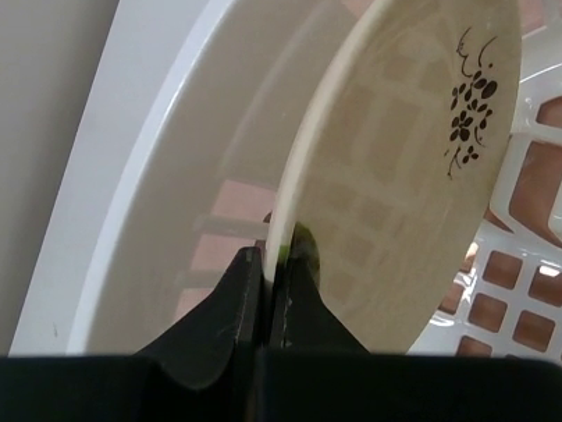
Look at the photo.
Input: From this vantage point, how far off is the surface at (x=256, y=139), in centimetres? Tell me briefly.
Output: Along the camera's viewing axis, the surface at (x=256, y=139) is 19.8 cm out.
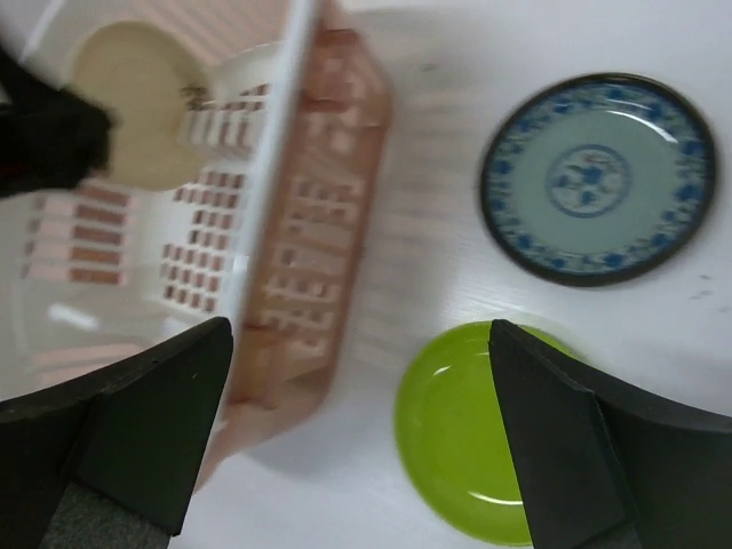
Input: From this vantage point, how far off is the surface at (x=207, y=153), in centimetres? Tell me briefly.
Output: Along the camera's viewing axis, the surface at (x=207, y=153) is 46.9 cm out.
